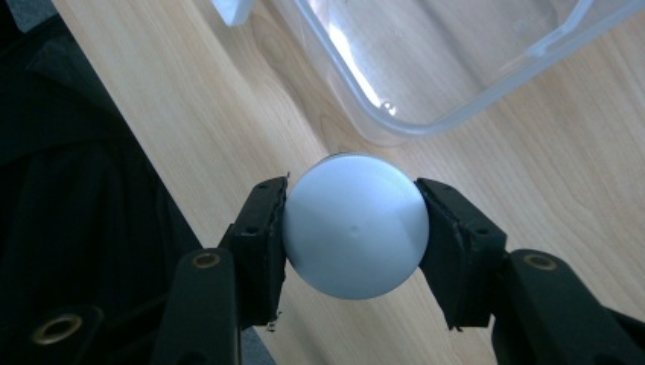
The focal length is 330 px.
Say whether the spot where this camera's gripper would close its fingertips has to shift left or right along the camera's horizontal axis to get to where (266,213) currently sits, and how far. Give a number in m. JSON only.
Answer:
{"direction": "left", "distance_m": 0.022}

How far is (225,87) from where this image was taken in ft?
0.860

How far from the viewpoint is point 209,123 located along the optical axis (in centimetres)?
26.2

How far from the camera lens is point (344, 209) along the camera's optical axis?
0.283ft

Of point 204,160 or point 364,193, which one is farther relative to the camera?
point 204,160

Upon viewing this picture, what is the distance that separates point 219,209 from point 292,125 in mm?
87

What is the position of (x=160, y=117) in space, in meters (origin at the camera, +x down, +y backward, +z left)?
(-0.052, -0.264, 0.129)

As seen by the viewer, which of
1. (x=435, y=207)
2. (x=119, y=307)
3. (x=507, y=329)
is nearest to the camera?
(x=507, y=329)

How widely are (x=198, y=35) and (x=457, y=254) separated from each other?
26.6cm

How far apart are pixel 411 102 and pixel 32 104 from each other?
336mm

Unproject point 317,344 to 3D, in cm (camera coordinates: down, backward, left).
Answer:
(12.6, -25.5, 0.4)

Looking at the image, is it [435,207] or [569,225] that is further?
[569,225]

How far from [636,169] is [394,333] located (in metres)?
0.220

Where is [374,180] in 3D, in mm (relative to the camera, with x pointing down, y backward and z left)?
(-1, -88, -14)

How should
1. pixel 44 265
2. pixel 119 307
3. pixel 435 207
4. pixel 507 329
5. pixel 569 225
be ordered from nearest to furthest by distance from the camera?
pixel 507 329
pixel 435 207
pixel 569 225
pixel 44 265
pixel 119 307

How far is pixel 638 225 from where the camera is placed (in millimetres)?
246

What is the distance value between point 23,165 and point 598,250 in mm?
476

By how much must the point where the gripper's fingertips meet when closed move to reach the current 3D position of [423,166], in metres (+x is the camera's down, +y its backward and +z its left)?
(-0.019, -0.142, -0.069)

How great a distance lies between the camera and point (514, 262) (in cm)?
6.6

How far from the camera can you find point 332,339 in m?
0.255

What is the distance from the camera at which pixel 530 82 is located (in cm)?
25.2

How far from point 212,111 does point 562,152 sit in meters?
0.272

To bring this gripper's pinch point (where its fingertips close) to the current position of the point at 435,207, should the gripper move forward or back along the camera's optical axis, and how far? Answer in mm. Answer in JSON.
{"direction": "back", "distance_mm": 26}

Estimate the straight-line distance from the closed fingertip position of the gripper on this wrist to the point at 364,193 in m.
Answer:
0.026

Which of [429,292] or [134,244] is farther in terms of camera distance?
[134,244]

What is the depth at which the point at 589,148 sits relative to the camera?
9.80 inches

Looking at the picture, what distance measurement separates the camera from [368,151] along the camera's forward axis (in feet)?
0.844
